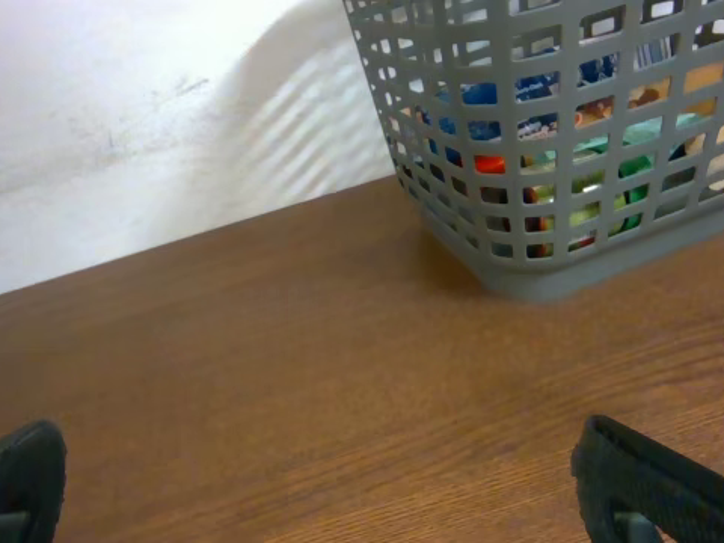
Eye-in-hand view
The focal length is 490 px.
If you measured from the camera, how much farther would the point at (145, 199) be than the point at (510, 311)?
Taking the point at (510, 311) as the reference, the point at (145, 199) is farther away by 20.6 centimeters.
If you measured from the camera, how much farther would the point at (67, 46) be than the point at (82, 474)?
Taking the point at (82, 474) as the reference, the point at (67, 46) is farther away by 40.2 centimeters.
If you measured from the camera, how much farther would the point at (186, 365) be than the point at (424, 44)?
Taking the point at (424, 44) as the reference, the point at (186, 365) is farther away by 10.0 centimeters.
Let me know whether the point at (394, 44) is farther from the camera than 60 centimeters. (Y/N)
N.
Q: distance between the point at (186, 365) and the point at (145, 199)?
The real-world distance between the point at (186, 365) and the point at (145, 199) is approximately 27.1 centimeters.
what is distance between the point at (67, 46) and the point at (82, 474)
A straight line from the point at (67, 46) to the point at (82, 474) would be 54.5 centimeters long.
